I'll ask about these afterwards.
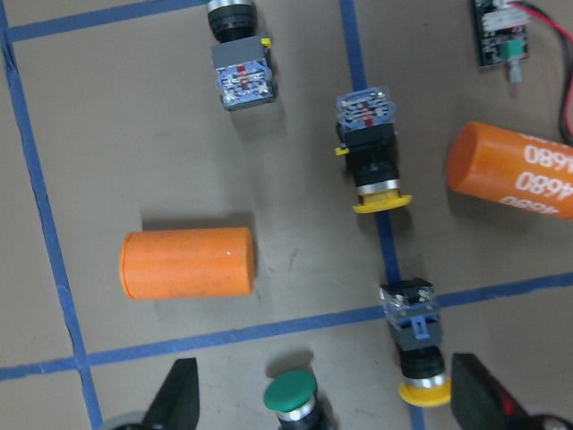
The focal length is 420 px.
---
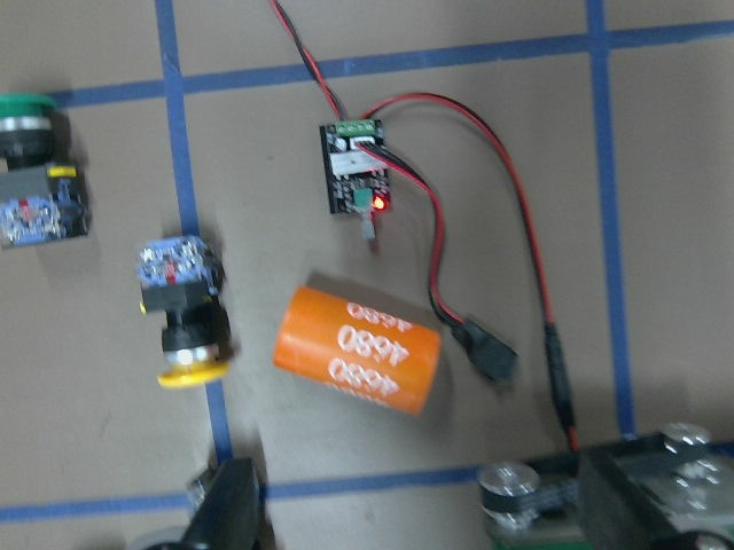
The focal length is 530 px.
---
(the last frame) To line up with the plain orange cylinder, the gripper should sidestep left.
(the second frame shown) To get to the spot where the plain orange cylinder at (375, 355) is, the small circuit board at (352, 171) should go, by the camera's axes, 0 in to the right, 4 in down and 1 in back.
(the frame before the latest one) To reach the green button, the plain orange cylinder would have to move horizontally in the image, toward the right.
